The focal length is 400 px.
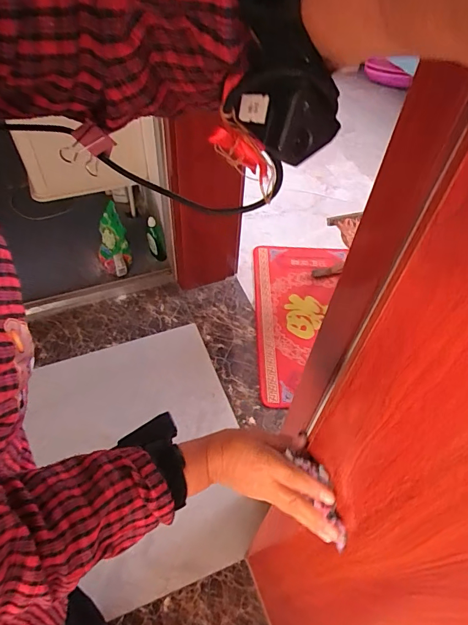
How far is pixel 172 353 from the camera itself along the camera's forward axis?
1384 mm

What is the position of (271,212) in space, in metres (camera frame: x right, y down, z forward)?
(0.159, -0.421, 1.700)

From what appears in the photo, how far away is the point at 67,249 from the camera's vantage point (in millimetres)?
1643

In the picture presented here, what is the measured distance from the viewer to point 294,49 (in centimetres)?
18.4

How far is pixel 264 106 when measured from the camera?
193 mm

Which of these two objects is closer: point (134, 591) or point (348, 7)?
point (348, 7)

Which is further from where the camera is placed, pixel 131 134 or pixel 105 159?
pixel 131 134

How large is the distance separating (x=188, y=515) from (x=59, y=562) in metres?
0.770

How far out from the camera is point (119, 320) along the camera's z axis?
57.26 inches

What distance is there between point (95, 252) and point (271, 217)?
2.432ft

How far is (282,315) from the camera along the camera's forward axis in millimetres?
1471

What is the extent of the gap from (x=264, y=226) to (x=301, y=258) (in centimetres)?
20.7

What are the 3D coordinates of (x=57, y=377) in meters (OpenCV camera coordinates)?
(-0.578, 0.214, 1.321)

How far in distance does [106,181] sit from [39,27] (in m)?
1.279

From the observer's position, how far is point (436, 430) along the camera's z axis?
0.733 feet

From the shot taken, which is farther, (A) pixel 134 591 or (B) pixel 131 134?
(B) pixel 131 134

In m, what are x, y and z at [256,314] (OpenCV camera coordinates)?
(0.083, 0.009, 1.467)

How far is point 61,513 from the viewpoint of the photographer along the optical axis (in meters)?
0.358

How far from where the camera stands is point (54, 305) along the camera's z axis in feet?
4.760

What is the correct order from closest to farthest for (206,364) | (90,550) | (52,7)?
(52,7), (90,550), (206,364)

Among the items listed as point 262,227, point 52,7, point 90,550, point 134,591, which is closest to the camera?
point 52,7

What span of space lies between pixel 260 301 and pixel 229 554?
0.816 m

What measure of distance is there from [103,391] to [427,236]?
4.171 feet
